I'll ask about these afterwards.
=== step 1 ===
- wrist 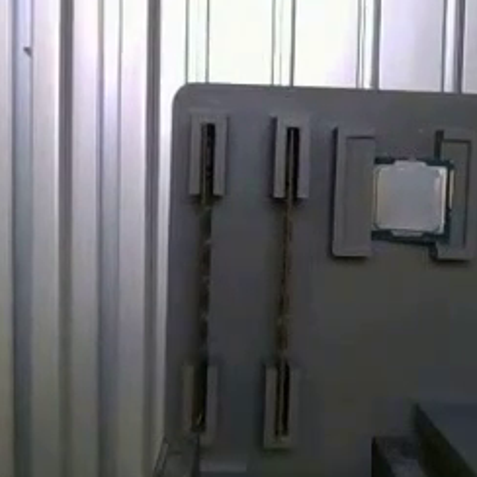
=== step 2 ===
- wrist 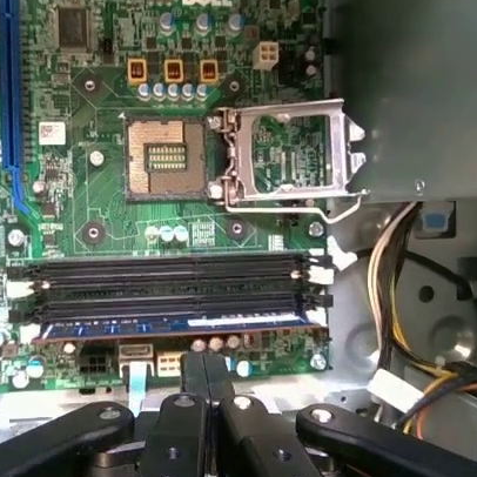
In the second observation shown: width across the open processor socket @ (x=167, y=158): 4 centimeters
